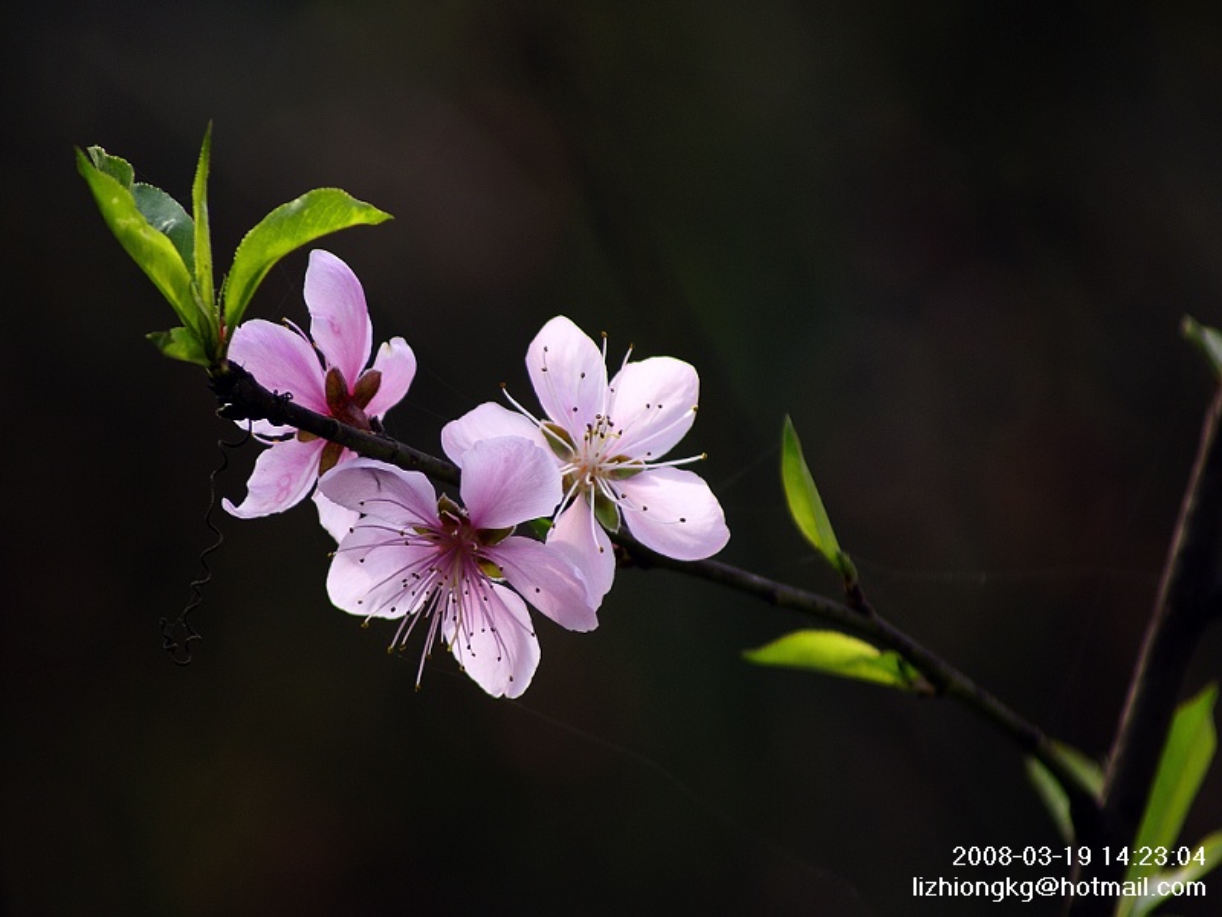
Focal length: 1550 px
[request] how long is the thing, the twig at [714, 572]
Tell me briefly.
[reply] The longest side of the twig at [714, 572] is approximately 12.2cm.
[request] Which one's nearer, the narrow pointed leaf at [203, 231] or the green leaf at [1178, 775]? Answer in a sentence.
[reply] In the depth comparison of the narrow pointed leaf at [203, 231] and the green leaf at [1178, 775], the closer one is the narrow pointed leaf.
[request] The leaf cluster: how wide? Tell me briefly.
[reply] The breadth of the leaf cluster is about 3.2cm.
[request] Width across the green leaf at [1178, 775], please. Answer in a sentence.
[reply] A grasp on the green leaf at [1178, 775] requires a jaw opening of about 0.7cm.
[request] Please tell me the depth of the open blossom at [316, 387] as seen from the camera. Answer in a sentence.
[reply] The picture puts the open blossom at [316, 387] at a depth of 20.6cm.
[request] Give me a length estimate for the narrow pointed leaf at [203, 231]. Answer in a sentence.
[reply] Measured along its longest side, the narrow pointed leaf at [203, 231] is about 2.5cm.
